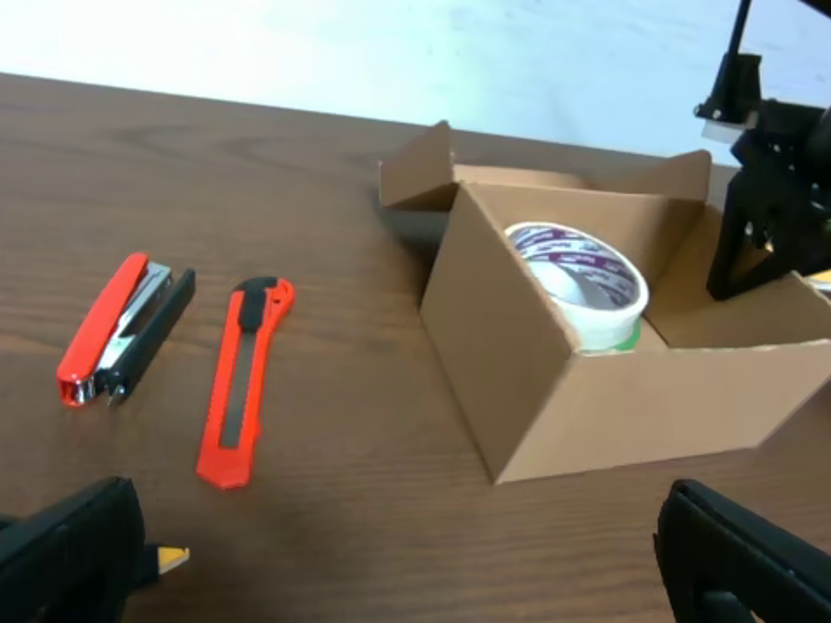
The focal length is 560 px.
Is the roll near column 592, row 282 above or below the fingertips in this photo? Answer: above
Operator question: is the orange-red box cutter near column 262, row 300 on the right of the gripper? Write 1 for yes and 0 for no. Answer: 0
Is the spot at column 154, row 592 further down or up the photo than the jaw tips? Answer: down
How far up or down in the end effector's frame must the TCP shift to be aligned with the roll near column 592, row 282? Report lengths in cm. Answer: 5.9 down
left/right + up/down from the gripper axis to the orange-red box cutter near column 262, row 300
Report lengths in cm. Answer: 8.1 left, then 7.0 down
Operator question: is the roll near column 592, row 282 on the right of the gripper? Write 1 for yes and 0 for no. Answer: 1
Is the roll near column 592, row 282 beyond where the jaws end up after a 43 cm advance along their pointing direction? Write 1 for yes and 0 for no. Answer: 0
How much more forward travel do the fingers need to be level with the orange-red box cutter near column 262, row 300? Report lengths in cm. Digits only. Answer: 23.6
